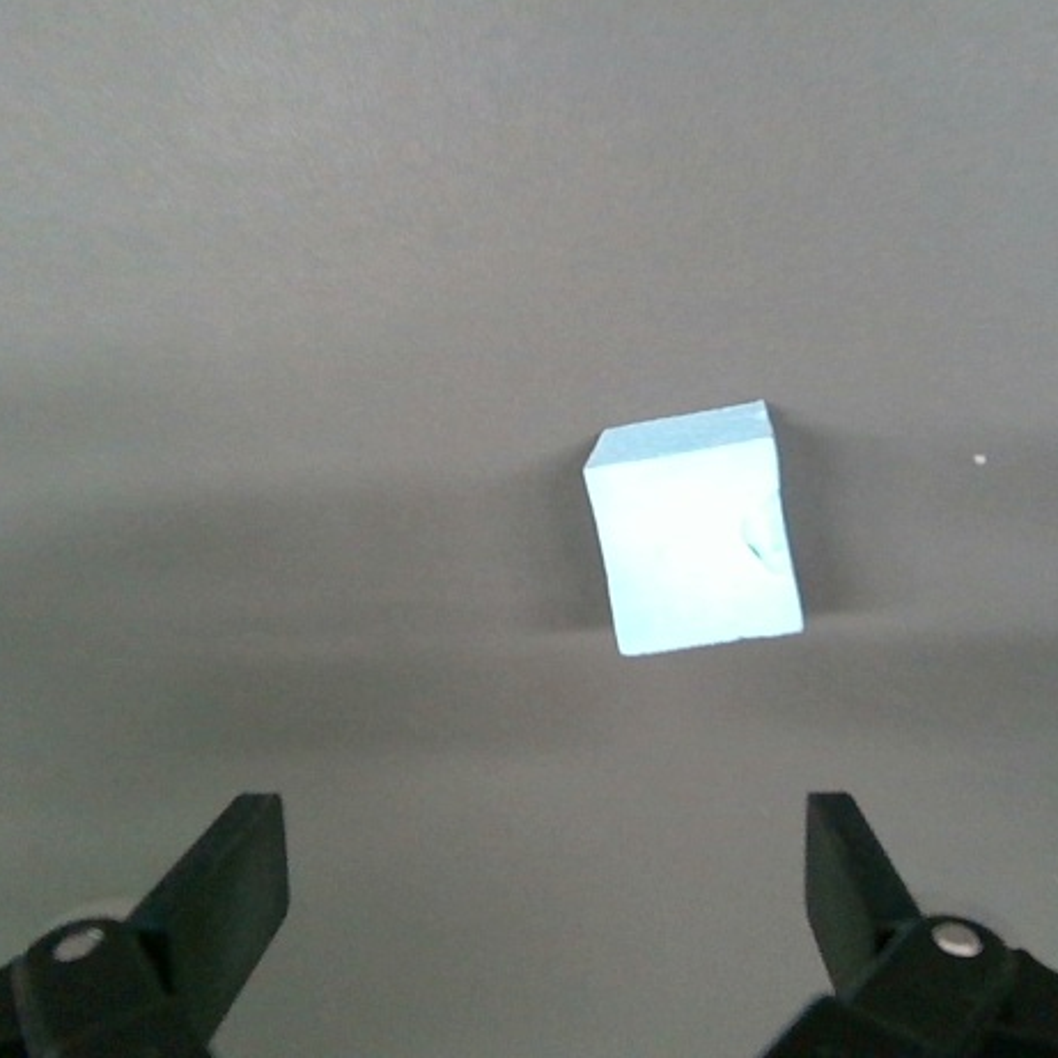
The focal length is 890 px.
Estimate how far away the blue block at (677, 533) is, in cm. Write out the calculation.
Physical span ~ 5.6 cm
Endpoints: (600, 547), (783, 516)
Span in the image = sqrt((783 - 600)**2 + (547 - 516)**2) = 186 px
Depth = focal length * physical span / span in the image = 890 * 5.6 / 186 = 26.8 cm
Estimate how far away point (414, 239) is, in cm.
30.5
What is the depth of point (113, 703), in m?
0.374
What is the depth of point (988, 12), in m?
0.266
